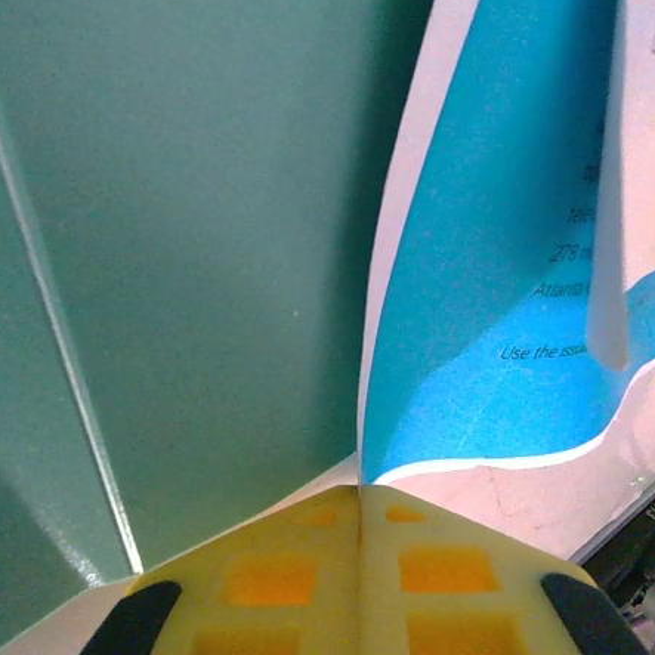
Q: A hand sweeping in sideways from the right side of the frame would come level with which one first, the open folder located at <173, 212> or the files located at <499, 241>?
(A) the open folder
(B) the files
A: B
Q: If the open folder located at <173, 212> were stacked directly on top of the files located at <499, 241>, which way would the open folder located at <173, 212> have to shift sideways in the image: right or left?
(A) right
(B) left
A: A
